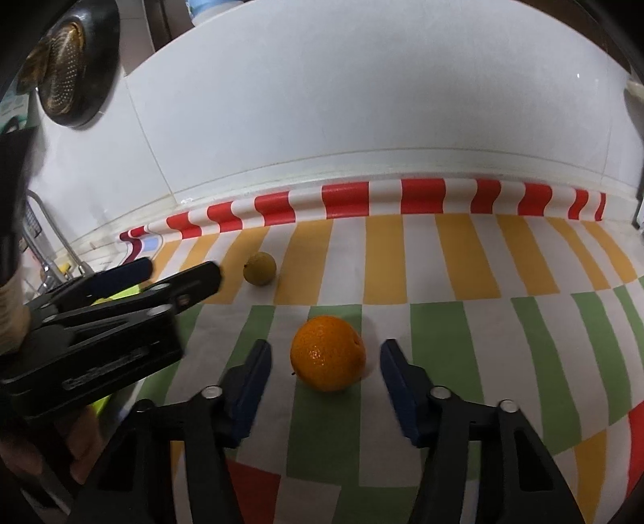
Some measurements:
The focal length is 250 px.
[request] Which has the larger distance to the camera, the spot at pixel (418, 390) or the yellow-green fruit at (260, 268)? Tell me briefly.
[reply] The yellow-green fruit at (260, 268) is deeper.
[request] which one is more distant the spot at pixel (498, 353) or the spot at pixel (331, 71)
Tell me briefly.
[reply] The farther one is the spot at pixel (331, 71).
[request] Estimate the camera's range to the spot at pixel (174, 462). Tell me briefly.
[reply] It's 4.1 inches away.
